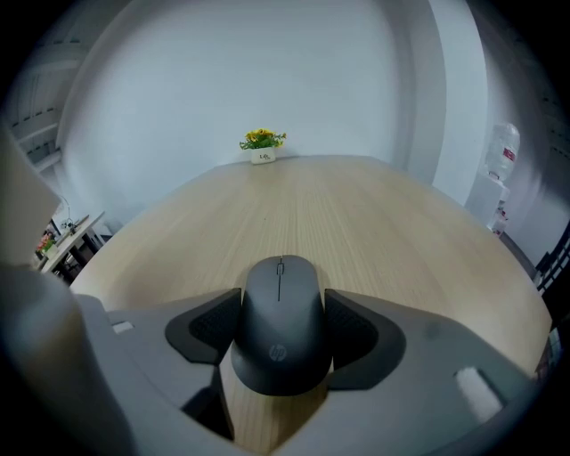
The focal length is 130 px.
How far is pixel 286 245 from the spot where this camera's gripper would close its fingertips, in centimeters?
6.2

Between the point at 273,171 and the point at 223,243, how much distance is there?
0.371 m

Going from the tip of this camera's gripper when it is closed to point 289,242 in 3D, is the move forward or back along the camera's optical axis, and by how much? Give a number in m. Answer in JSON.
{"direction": "forward", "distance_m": 0.056}

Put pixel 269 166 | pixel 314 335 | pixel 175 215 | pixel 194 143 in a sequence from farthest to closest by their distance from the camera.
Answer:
pixel 194 143 > pixel 269 166 > pixel 175 215 > pixel 314 335

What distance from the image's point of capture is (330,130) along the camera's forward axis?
2.057ft

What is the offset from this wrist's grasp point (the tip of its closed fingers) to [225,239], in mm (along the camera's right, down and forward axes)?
(-77, -36, 73)

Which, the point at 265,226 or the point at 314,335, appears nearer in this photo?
the point at 314,335

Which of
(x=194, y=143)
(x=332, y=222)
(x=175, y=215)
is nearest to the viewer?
(x=332, y=222)

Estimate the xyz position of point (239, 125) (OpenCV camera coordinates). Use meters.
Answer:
(-0.266, -0.583, 0.640)

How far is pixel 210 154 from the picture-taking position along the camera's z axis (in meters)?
0.744

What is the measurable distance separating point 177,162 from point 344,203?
1.129 metres

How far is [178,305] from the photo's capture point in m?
0.053

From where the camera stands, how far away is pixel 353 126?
0.597m

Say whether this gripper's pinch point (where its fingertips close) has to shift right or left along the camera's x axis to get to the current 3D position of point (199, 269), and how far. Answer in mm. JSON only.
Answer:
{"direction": "left", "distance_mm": 93}

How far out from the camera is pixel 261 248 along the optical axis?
0.160 metres

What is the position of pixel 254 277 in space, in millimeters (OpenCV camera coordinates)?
(-25, 40, 100)

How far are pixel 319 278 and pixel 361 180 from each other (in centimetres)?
31.8

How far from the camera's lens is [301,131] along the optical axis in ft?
2.123

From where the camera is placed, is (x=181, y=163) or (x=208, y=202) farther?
(x=181, y=163)

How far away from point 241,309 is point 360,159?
2.397ft

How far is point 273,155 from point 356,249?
63.2cm

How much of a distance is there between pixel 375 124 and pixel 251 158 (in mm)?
720

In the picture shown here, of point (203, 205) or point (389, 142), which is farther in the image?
point (389, 142)

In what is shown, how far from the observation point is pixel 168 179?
0.853 m

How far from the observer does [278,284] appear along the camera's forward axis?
0.093 m

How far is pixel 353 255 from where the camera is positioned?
0.446 feet

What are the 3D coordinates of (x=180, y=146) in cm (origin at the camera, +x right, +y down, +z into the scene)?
(-72.3, -55.2, 70.2)
